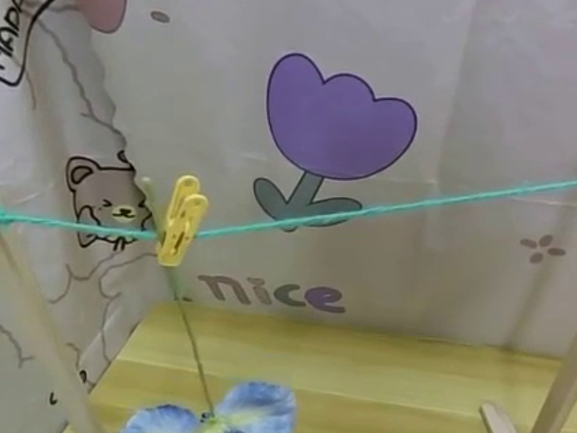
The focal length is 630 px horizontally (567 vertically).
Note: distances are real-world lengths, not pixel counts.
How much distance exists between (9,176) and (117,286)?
0.825 feet

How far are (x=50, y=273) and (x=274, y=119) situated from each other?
0.989 ft

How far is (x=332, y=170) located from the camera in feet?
2.14

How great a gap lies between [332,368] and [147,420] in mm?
352

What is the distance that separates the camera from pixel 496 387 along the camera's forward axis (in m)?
0.77

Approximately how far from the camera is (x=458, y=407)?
2.401 ft

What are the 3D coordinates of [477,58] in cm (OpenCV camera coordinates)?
(16.0, -14.6, 55.0)

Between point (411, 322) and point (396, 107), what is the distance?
1.209 feet

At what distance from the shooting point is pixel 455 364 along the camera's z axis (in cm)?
80.5

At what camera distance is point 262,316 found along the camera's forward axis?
89.3 cm

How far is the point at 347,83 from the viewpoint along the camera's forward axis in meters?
0.59

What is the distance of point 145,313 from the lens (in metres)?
0.88

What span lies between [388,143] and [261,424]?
31.6cm

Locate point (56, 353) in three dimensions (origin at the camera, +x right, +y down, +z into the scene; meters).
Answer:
(-0.265, 0.175, 0.733)

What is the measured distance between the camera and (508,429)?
2.222 feet

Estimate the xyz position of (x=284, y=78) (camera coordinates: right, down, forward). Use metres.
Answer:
(-0.002, -0.134, 0.608)

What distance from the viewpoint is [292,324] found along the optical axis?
2.880ft
